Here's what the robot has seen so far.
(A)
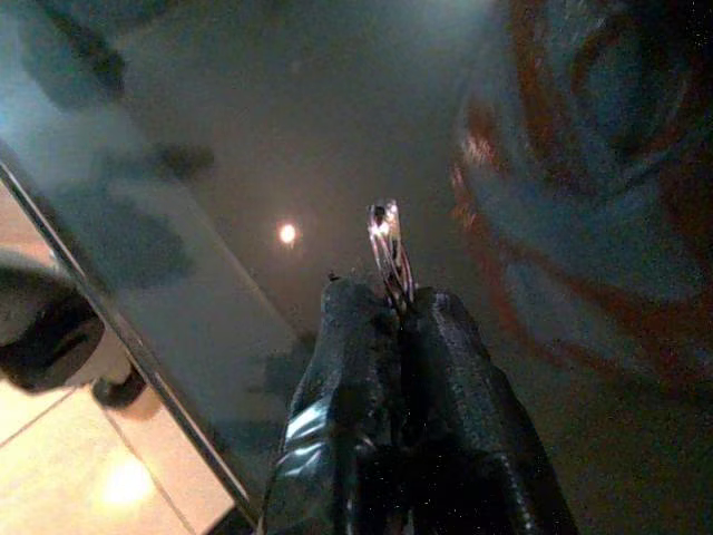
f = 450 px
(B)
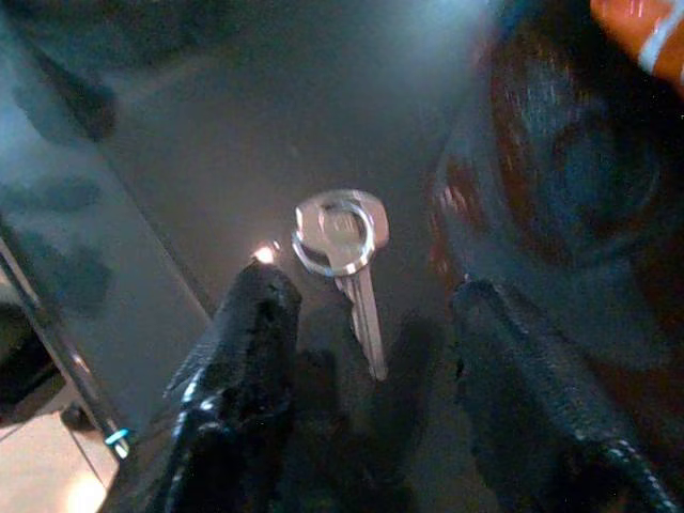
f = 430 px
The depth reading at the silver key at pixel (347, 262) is 124 mm.
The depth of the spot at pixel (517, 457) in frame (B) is 71 mm.
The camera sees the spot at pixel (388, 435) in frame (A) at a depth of 61 mm.
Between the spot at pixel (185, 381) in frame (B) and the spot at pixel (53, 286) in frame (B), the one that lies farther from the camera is the spot at pixel (53, 286) in frame (B).
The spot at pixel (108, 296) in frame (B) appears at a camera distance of 144 mm.
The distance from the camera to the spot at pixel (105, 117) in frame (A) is 190 mm.
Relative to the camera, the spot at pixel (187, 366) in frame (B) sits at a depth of 66 mm.
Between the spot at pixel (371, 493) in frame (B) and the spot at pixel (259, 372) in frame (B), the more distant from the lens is the spot at pixel (371, 493) in frame (B).
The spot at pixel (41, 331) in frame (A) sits 331 mm from the camera.
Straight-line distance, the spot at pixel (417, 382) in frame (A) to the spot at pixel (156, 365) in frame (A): 107 mm.
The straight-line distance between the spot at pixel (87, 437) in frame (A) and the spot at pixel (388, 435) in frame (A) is 849 mm.
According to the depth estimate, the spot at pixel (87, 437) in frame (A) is 734 mm from the camera.
